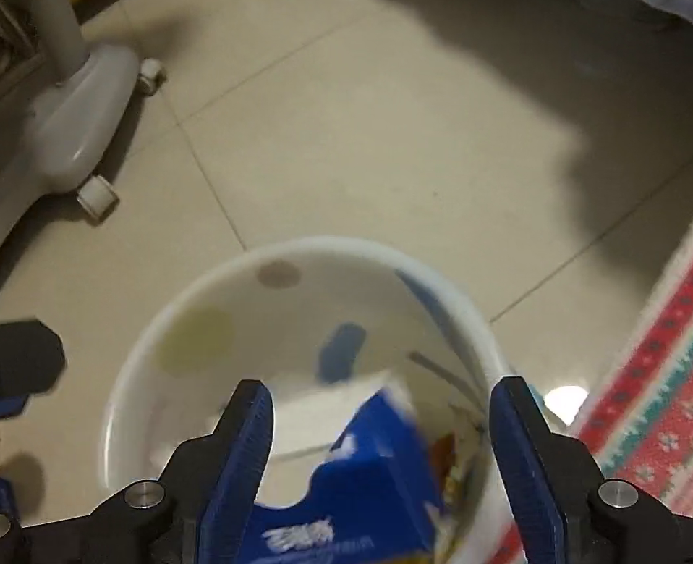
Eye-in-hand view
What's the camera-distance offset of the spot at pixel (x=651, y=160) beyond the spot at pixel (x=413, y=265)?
15 inches

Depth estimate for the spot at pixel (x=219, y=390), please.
11 inches

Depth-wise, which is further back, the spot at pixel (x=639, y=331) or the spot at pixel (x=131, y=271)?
the spot at pixel (x=131, y=271)

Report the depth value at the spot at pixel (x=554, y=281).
23 inches

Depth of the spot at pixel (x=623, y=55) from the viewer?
28 inches

